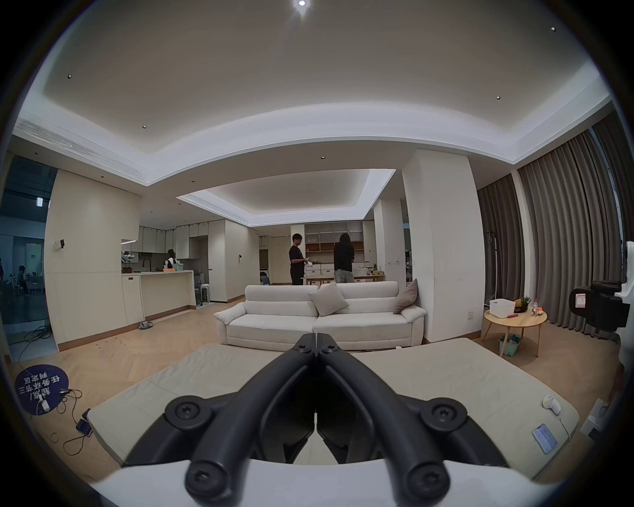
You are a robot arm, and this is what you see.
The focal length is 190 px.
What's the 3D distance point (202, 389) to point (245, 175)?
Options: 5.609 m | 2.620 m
2.620 m

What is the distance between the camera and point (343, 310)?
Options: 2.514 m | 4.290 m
2.514 m

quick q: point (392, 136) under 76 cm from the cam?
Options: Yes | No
No

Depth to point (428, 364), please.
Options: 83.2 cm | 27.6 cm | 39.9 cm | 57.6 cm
83.2 cm

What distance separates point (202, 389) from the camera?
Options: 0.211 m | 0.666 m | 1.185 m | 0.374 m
0.666 m

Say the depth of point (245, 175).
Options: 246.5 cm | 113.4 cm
246.5 cm

